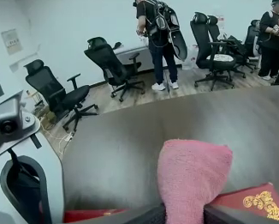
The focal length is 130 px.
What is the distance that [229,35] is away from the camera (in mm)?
1868

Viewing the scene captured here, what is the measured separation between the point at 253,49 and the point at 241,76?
771mm

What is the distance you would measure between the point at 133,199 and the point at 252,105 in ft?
1.054

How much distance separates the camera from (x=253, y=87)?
0.956 ft

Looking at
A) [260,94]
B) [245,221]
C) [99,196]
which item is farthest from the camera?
[260,94]

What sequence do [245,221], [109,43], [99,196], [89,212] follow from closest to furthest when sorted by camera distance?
[245,221]
[89,212]
[99,196]
[109,43]

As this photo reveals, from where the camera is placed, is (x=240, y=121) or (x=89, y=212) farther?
(x=240, y=121)

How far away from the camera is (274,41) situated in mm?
1253

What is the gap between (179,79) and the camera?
7.912 feet

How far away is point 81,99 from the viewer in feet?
6.299

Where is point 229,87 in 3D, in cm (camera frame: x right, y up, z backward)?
(133.4, 44.0, -170.3)

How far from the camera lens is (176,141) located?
0.121 meters

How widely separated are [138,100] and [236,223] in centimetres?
213.0

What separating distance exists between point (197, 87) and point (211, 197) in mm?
2105

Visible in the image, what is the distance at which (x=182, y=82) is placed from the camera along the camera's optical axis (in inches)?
89.33

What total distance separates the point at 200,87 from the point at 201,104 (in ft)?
6.091

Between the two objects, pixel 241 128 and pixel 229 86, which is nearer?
pixel 241 128

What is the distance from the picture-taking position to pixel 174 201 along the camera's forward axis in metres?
0.084

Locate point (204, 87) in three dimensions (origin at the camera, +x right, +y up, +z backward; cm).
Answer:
(98.6, 41.8, -189.3)

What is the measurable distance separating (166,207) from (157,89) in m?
2.238

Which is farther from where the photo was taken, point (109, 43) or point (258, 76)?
point (109, 43)

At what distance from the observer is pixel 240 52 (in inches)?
65.85

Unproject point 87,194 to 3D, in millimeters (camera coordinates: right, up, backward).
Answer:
(-93, -125, -190)
